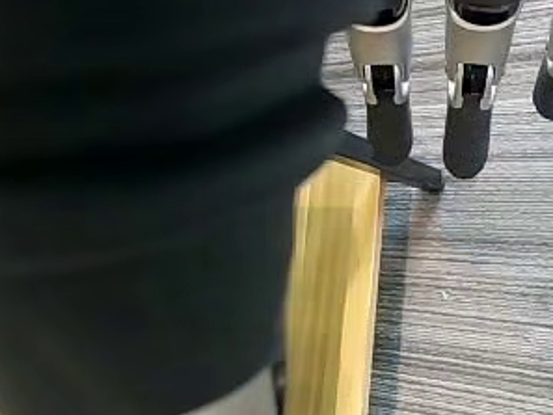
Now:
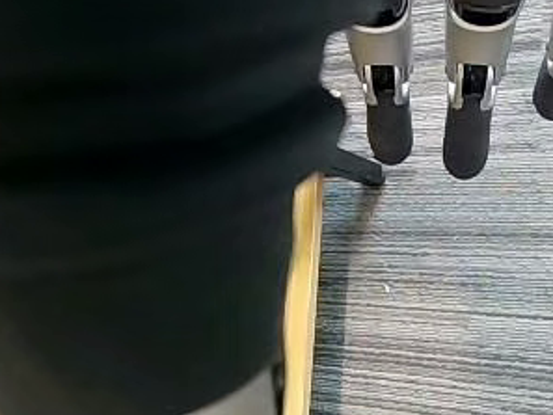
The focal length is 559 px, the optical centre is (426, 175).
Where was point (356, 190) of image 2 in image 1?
[414, 196]
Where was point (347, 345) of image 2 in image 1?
[403, 351]
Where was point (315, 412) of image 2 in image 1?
out of view
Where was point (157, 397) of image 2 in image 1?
on the gripper
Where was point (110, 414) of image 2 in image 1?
on the gripper
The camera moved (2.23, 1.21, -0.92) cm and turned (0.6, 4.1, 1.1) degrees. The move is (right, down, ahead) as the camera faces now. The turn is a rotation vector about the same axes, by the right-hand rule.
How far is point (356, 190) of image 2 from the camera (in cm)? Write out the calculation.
Same point in image 1: (414, 196)
Lens distortion: small
Without the rotation = (414, 196) rotated by (-0.6, -4.1, -1.1) degrees = (374, 203)
Parallax in x = 374 − 356 = 18 px
Pixels from centre = 374 − 426 = -52 px
Depth = (focal length × move right − pixels from centre × move ahead) ÷ parallax = (559 × 2.23 − (-52) × (-0.92)) ÷ 18 = (1246.57 − 47.84) ÷ 18 = 1198.73 ÷ 18 = 66.6 cm
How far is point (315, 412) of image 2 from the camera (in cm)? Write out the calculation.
Same point in image 1: out of view, so can't triangulate
Depth ≈ 64.6 cm
